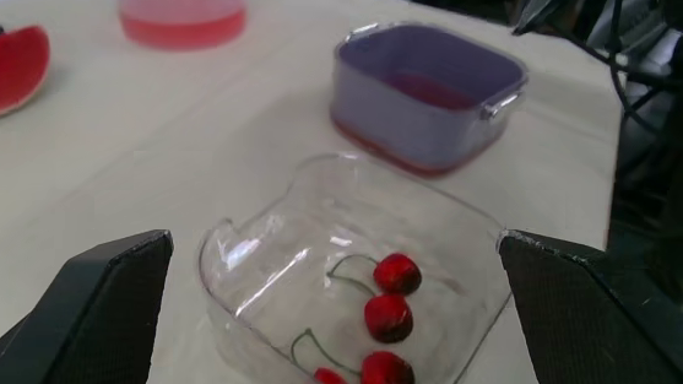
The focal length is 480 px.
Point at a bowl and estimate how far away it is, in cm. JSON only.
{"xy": [286, 276], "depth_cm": 33.4}
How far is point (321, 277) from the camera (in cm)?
33.5
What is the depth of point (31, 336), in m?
0.061
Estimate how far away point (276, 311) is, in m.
0.314
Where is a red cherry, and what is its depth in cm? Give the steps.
Position in the image: (386, 374)
Edge pixels: (362, 380), (413, 380)
Apparent span = 413 − 362 = 51 px
Physical span ≈ 2.9 cm
Depth = focal length × physical span / apparent span = 480 × 2.9 / 51 = 27.3 cm
